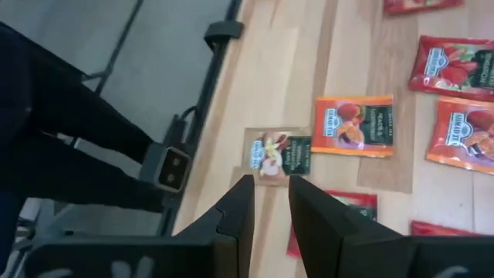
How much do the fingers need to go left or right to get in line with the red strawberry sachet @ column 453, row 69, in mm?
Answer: 190 millimetres right
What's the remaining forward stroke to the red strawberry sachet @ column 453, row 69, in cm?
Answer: 15.6 centimetres
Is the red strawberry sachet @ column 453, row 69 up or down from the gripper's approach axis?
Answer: up
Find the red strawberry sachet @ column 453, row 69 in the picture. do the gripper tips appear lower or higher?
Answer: lower
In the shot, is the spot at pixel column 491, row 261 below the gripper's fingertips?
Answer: yes
